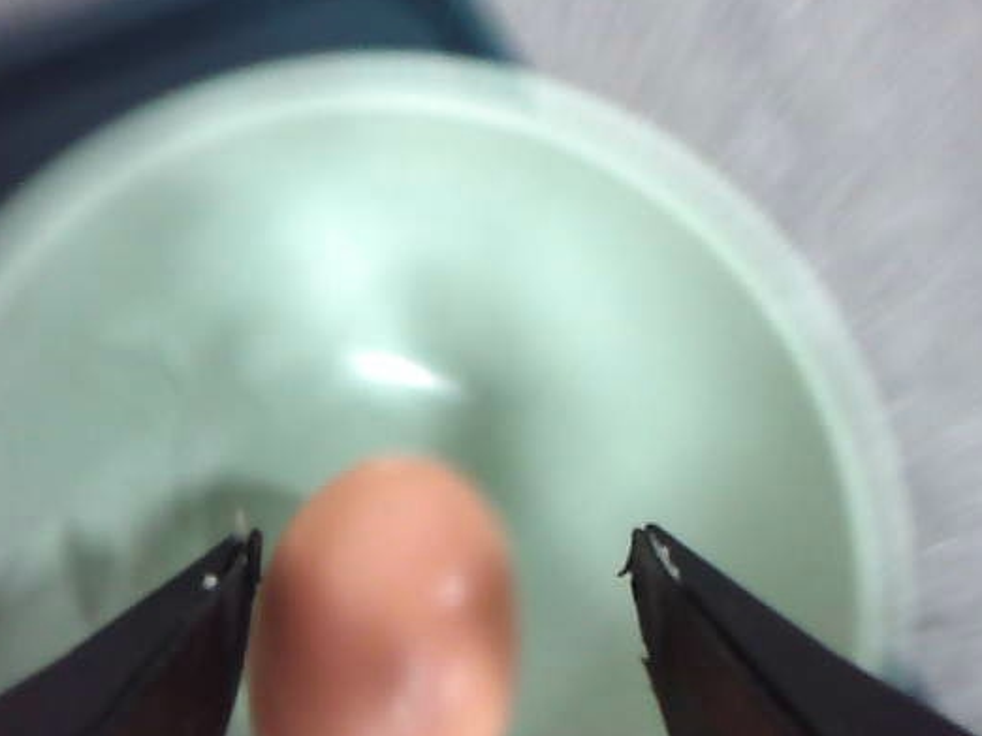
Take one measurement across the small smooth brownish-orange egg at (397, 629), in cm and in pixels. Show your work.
True size ≈ 3.6 cm
Edge pixels: (253, 629), (516, 629)
Size in pixels = 516 - 253 = 263 px
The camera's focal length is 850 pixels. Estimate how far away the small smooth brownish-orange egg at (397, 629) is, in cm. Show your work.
Depth = focal length * true size / size in pixels = 850 * 3.6 / 263 = 11.6 cm
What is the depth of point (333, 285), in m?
0.16
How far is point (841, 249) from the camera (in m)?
0.23
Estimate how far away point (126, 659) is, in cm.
8.9
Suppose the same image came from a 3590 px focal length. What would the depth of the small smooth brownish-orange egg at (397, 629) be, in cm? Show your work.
Depth = focal length * true size / size in pixels = 3590 * 3.6 / 263 = 49.1 cm
